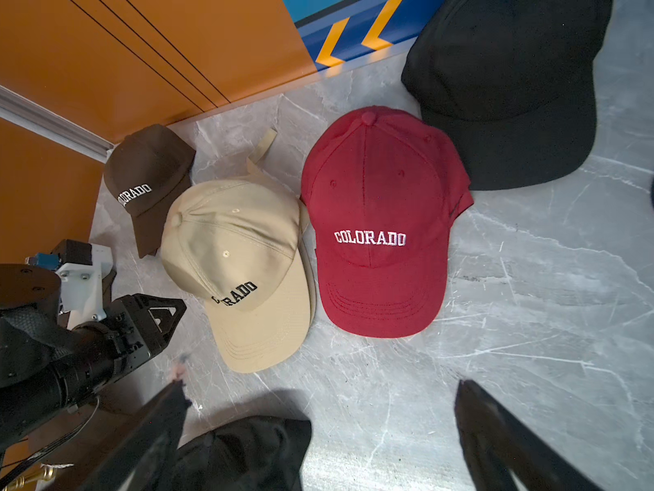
(1) In 'from the camera, the beige cap @ (232, 249) is on the ___ of the red cap @ (384, 178)', which option is correct, left or right?
Solution: left
(2) Were the wrist camera rolled upside down about its lens axis, would the beige cap @ (232, 249) show up to the right or left of the red cap @ (384, 178)?
Solution: right
